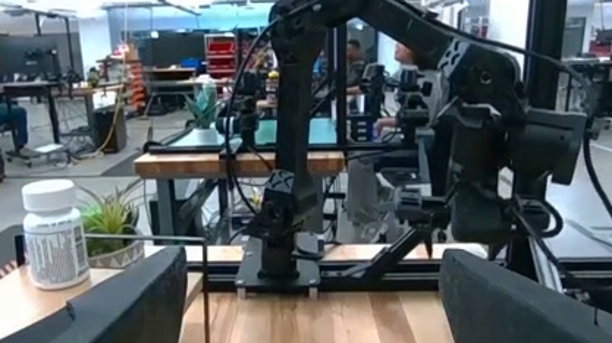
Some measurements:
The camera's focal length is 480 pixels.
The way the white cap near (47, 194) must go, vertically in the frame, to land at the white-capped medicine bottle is down.
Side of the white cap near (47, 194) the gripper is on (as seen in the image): right
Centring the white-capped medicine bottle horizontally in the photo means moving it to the right.
